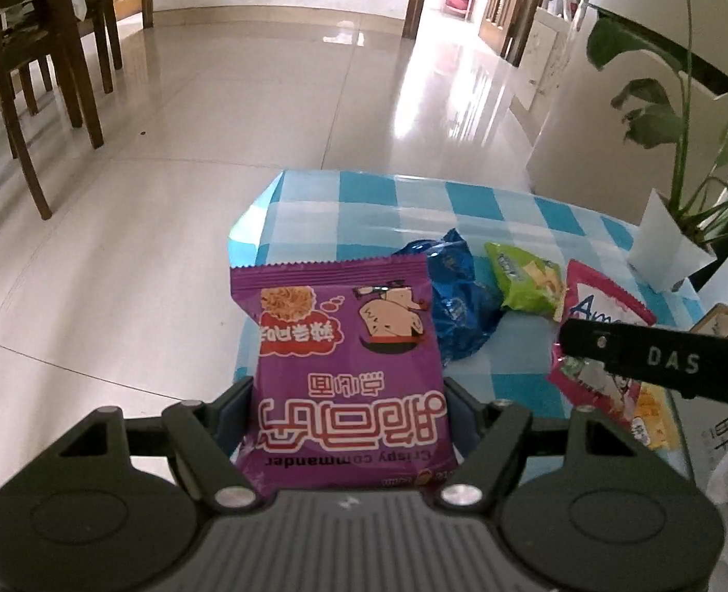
Looking at the blue-and-white checked tablecloth located at column 405, row 203 and the purple snack packet located at column 346, row 375, the camera sits closer to the purple snack packet.
Measured from the camera, point column 506, row 132 is 1268 mm away.
The real-world distance between point column 165, row 220 and point column 237, row 233 is approximately 363 mm.
From where the picture was taken, point column 375, row 278 is about 160 mm away.
The distance from the camera to point column 168, row 574 comes out to 38 mm.
